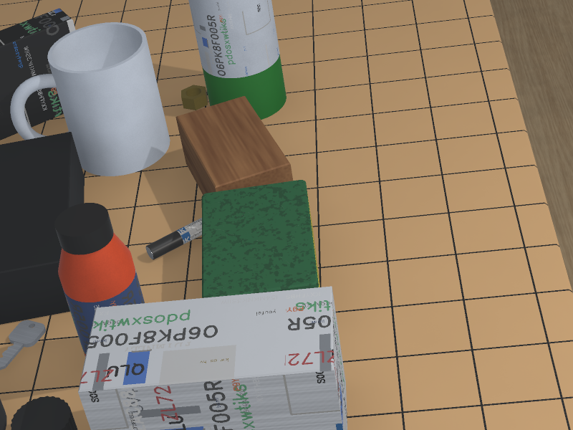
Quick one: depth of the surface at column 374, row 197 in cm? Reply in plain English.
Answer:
I'd estimate 80.7 cm.
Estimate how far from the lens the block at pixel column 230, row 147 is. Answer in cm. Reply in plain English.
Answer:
Depth: 80.1 cm.
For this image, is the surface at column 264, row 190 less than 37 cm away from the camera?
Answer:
No.
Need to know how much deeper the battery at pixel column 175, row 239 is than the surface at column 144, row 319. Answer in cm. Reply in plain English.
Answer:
It's 15.8 cm farther away.
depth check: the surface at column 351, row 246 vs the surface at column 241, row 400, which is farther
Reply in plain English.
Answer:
The surface at column 351, row 246 sits farther back.
